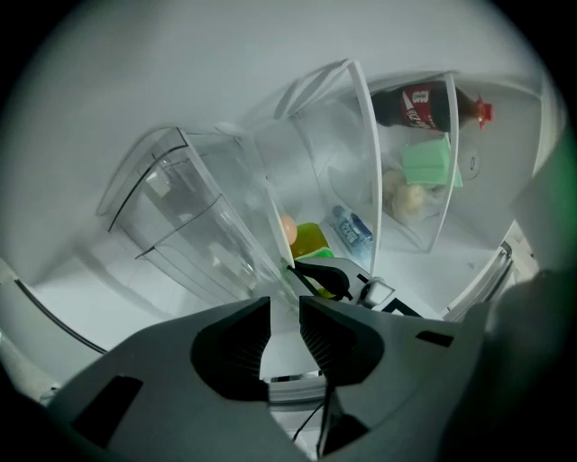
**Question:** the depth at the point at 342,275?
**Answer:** approximately 16.5 cm

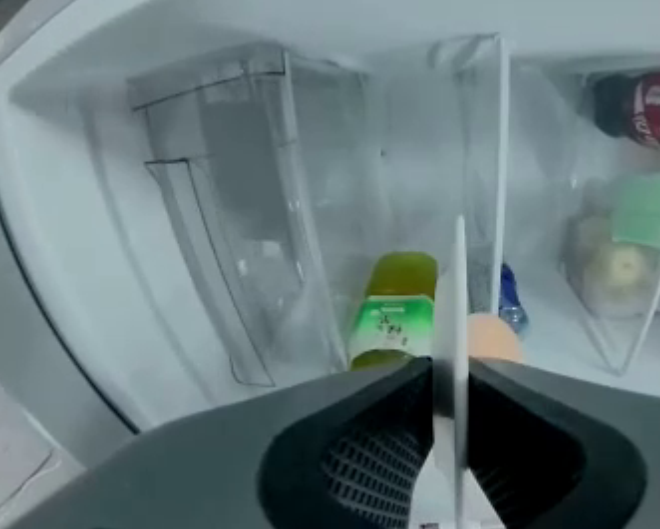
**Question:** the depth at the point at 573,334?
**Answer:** approximately 36.0 cm

